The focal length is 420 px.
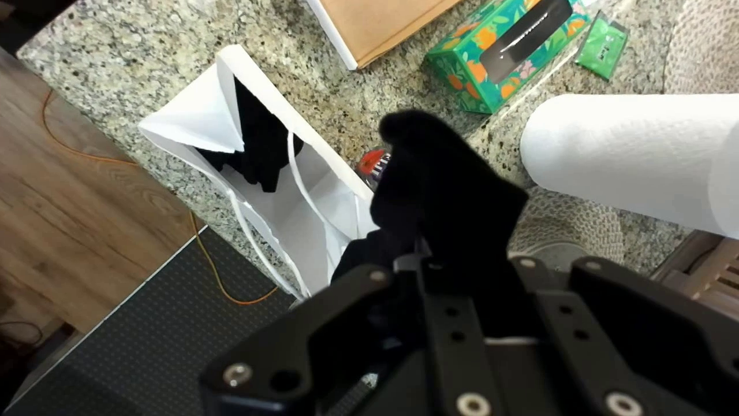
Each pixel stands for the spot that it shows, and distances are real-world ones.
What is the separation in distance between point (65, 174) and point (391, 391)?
1.57m

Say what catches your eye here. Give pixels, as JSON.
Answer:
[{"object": "white paper bag", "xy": [289, 217]}]

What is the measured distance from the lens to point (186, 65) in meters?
0.58

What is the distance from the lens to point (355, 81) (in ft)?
2.19

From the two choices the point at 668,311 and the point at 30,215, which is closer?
the point at 668,311

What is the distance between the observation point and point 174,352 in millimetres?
1579

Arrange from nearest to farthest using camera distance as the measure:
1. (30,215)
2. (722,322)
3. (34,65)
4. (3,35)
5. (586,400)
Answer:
(586,400) → (722,322) → (34,65) → (3,35) → (30,215)

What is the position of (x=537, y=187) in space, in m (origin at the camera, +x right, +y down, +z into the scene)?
(0.270, -0.035, 0.693)

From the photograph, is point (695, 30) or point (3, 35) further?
point (3, 35)

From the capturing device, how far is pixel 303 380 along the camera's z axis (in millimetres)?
86

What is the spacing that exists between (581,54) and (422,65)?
0.799ft

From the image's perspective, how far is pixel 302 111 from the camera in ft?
2.14

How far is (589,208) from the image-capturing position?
74.6cm

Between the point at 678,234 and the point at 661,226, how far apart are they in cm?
5.9

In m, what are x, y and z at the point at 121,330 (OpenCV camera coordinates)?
(-0.887, 0.429, 1.497)

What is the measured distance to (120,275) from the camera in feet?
4.76

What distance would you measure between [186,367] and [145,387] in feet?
0.51

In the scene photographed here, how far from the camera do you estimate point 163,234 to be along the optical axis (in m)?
1.46
